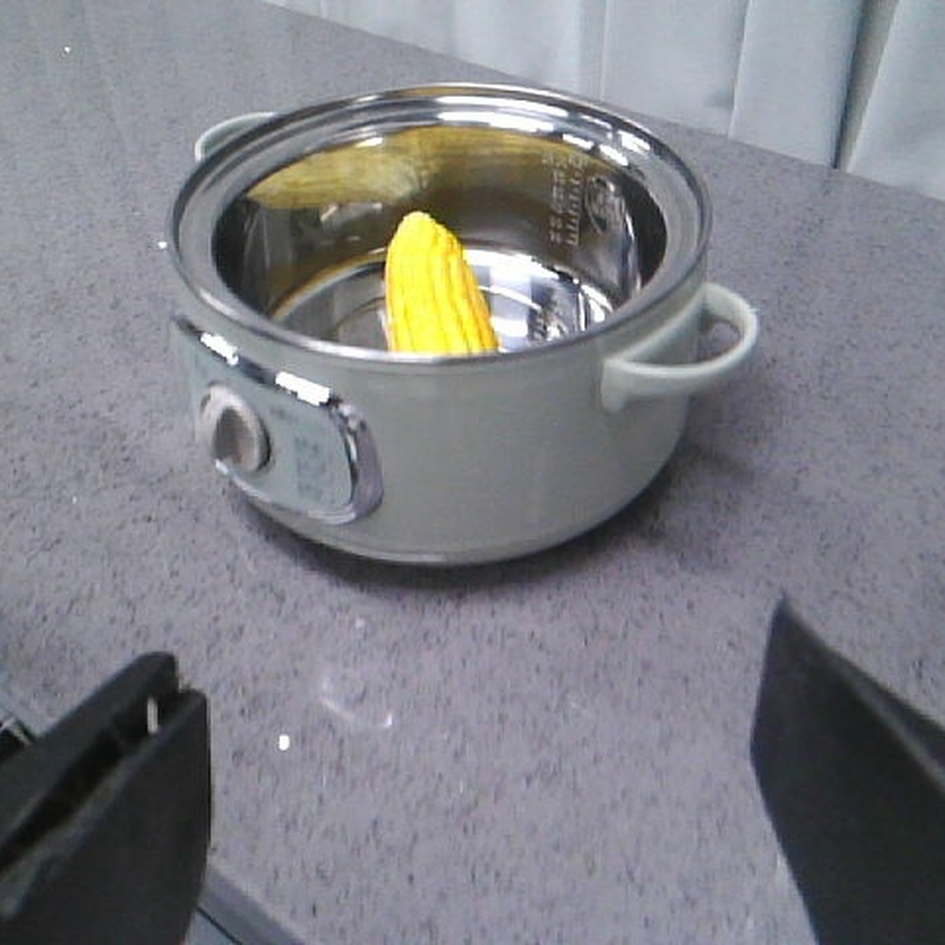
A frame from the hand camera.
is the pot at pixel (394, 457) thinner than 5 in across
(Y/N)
N

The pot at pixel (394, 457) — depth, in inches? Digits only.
14.8

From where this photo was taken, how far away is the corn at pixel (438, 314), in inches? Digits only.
17.3

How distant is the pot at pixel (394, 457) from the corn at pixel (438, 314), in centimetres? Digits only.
9.2

